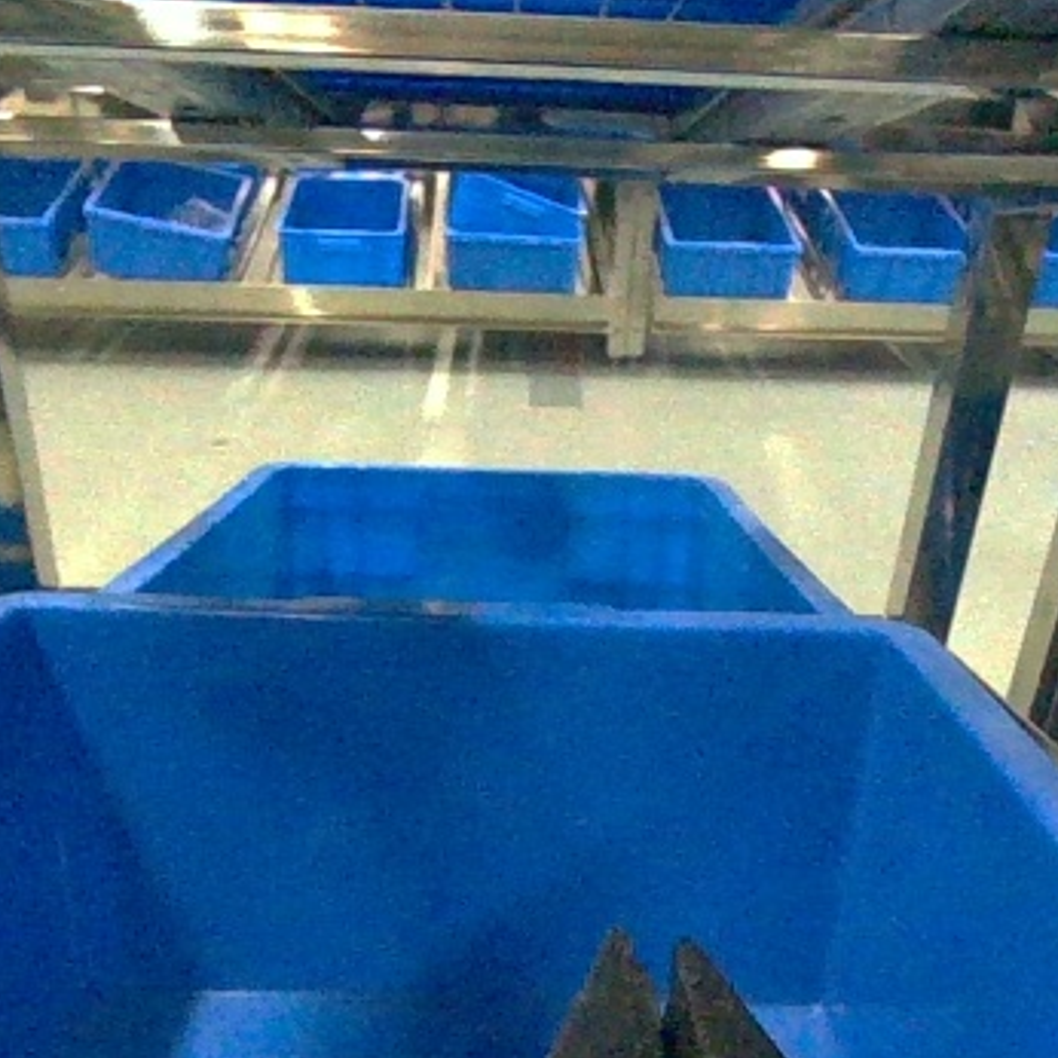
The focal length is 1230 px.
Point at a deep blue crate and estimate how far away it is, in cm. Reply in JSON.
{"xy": [395, 533], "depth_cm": 87.4}
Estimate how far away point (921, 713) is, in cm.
41.7
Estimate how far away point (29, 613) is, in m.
0.45
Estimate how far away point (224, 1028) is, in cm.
49.1
